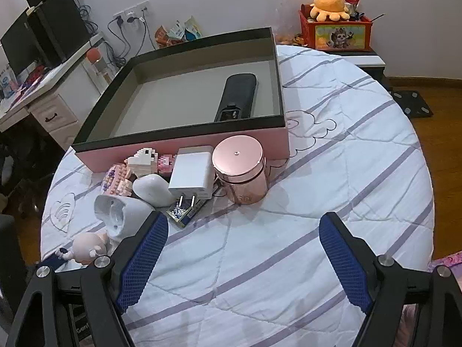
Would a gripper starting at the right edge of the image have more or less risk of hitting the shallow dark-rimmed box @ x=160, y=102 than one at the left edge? less
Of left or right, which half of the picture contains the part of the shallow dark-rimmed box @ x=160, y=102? left
